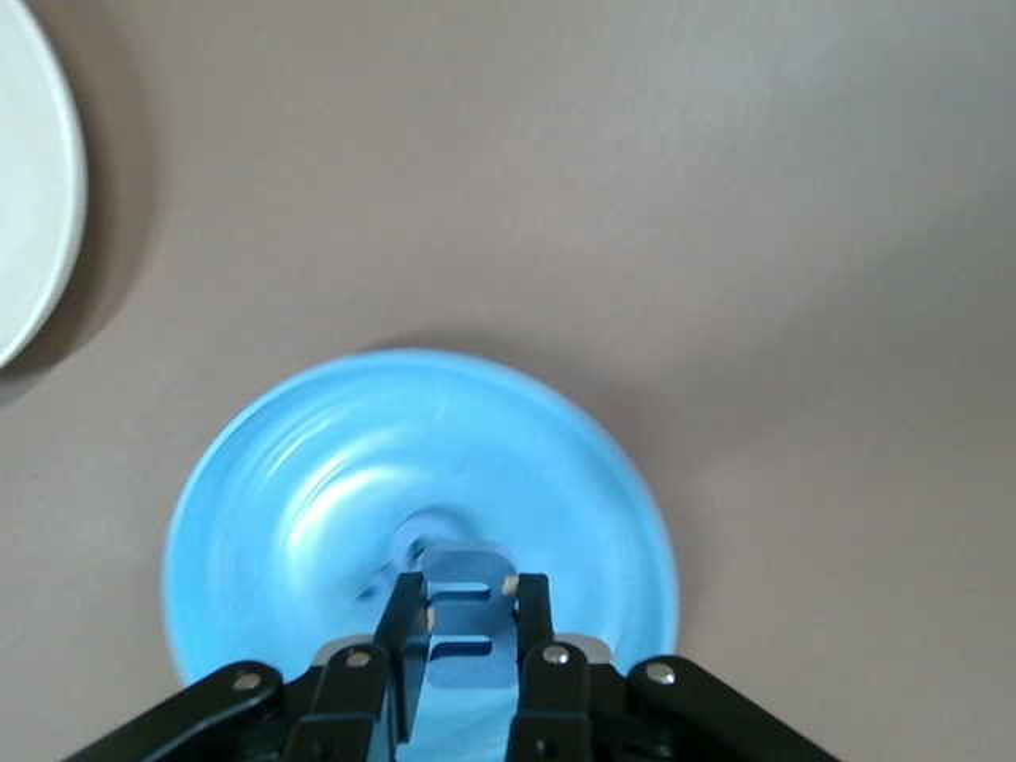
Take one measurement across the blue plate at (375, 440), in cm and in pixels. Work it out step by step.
True size ≈ 18.4 cm
Edge pixels: (174, 519), (655, 505)
Size in pixels = √((655 - 174)² + (519 - 505)²) = 481 px
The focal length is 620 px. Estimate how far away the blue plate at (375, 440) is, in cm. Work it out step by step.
Distance = focal length · true size / size in pixels = 620 · 18.4 / 481 = 23.7 cm
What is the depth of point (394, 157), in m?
0.240
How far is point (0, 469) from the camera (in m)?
0.269
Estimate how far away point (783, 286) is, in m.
0.236
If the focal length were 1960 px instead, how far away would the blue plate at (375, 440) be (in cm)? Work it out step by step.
Distance = focal length · true size / size in pixels = 1960 · 18.4 / 481 = 75.0 cm
